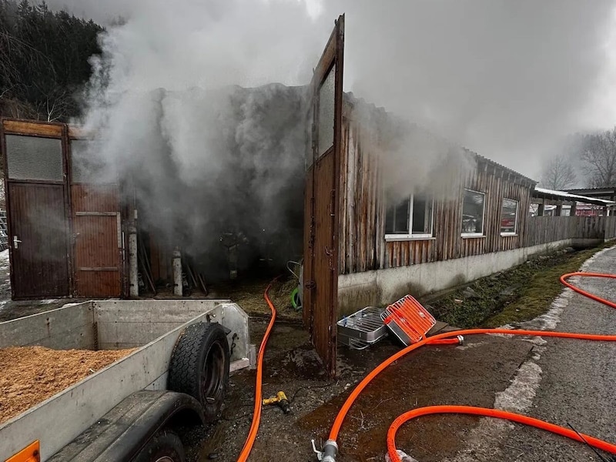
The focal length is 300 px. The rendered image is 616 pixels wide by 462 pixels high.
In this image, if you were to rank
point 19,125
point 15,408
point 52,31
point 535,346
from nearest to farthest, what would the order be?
point 15,408
point 535,346
point 19,125
point 52,31

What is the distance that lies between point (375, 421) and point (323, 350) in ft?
3.64

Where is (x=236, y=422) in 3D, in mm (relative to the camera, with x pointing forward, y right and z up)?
(2600, -625, -1661)

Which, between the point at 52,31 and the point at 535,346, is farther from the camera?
the point at 52,31

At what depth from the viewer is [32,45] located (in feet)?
31.8

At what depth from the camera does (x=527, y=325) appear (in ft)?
16.0

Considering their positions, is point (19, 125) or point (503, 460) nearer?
point (503, 460)

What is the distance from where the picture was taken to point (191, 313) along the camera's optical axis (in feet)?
9.86

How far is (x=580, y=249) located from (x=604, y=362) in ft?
65.5

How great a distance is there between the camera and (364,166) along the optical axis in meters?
5.26

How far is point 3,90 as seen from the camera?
10891 mm

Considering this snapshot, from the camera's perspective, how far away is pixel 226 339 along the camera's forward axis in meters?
2.84

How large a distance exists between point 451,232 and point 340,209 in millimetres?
3889

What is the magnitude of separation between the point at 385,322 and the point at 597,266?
10.3 metres

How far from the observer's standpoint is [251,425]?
255 cm

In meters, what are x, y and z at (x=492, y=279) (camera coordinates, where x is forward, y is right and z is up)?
(9.19, 5.66, -1.50)

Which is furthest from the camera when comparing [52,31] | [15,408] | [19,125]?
[52,31]

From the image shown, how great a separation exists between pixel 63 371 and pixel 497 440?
317cm

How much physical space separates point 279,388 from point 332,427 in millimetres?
867

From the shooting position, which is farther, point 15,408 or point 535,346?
point 535,346

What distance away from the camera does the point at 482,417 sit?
262cm

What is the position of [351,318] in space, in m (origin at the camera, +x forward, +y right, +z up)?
(4.78, 0.69, -1.40)

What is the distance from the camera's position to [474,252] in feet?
28.1
